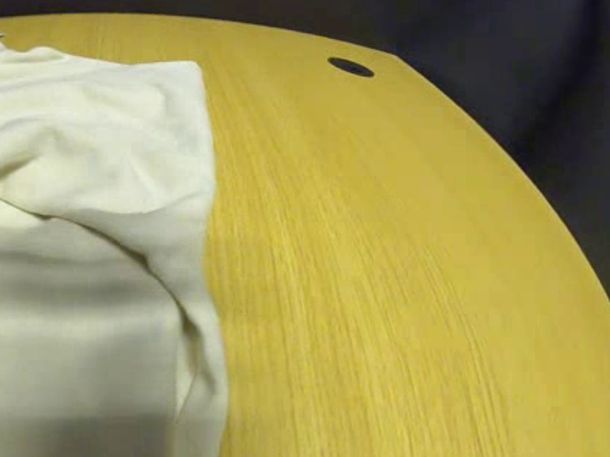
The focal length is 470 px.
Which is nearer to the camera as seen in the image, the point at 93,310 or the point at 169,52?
the point at 93,310

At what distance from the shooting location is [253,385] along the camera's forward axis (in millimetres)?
179

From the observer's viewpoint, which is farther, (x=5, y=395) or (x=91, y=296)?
(x=91, y=296)

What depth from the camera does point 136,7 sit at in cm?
57.1

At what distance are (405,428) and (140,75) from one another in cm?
32.0

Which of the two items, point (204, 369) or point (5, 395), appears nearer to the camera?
point (5, 395)

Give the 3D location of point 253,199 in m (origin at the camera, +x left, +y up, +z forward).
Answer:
(0.030, 0.019, 0.278)

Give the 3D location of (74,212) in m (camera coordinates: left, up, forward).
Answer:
(0.105, 0.011, 0.198)

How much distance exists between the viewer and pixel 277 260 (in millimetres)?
242

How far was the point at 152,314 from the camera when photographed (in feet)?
0.547

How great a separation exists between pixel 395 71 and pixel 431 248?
0.440 m

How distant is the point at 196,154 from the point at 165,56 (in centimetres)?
25.1

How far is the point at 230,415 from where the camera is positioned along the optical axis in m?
0.164

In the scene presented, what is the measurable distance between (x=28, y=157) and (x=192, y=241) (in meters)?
0.107

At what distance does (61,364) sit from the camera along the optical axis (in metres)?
0.137

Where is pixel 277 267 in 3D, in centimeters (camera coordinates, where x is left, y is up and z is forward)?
(1.4, -2.2, 23.8)

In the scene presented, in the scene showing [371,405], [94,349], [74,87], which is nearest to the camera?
[94,349]

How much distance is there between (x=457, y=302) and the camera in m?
0.274

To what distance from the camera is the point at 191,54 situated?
1.556 ft

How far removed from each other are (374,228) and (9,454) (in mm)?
246

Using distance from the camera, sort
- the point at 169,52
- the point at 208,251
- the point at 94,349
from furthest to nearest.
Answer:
the point at 169,52 > the point at 208,251 > the point at 94,349

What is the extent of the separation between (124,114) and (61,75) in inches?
3.95

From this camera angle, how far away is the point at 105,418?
130 mm
